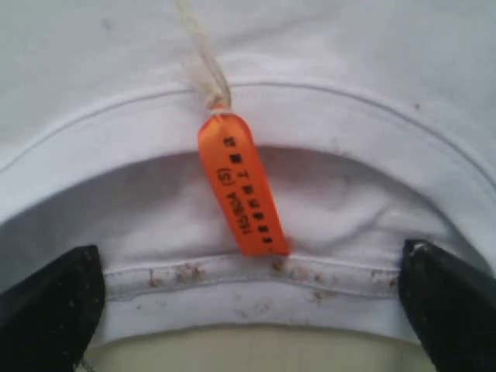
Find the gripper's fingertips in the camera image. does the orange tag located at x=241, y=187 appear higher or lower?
higher

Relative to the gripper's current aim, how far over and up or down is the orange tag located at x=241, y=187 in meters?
0.003 left, then 0.032 up

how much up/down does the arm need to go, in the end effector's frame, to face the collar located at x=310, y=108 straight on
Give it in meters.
0.049 up

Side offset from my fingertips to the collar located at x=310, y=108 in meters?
0.017 right

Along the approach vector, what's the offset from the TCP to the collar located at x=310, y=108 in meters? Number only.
0.009

